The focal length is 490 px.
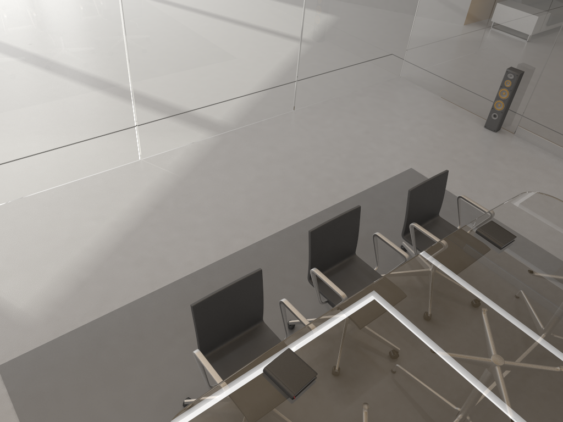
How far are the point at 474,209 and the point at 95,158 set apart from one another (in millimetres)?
3404

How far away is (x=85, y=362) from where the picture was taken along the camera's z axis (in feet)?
9.59

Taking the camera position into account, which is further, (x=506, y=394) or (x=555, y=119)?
(x=555, y=119)

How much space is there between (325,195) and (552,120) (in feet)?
8.88

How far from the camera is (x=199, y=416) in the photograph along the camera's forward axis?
6.52 ft

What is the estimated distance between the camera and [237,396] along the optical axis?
2.07m

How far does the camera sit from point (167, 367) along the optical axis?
295cm

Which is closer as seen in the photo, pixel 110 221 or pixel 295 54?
pixel 110 221

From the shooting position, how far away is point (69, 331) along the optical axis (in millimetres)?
3089

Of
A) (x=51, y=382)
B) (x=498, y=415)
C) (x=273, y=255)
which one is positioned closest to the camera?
(x=498, y=415)

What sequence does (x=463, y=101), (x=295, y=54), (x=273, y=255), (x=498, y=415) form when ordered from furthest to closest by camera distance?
(x=463, y=101), (x=295, y=54), (x=273, y=255), (x=498, y=415)

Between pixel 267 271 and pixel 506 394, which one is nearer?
pixel 506 394

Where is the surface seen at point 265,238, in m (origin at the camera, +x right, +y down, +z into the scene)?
(-0.13, 0.22, 3.88)

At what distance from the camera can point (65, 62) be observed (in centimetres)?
366

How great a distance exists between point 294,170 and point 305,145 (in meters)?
0.48

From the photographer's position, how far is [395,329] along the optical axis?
2.40m

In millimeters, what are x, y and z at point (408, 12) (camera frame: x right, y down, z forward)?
(1534, -2400, 5904)

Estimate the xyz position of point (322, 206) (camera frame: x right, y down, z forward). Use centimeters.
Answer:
(36, -4, 426)

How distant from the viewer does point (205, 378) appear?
94.0 inches

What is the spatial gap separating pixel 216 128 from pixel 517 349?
138 inches

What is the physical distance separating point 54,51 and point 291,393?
2986 mm

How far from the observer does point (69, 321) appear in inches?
124

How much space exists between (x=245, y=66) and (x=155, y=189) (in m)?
1.52
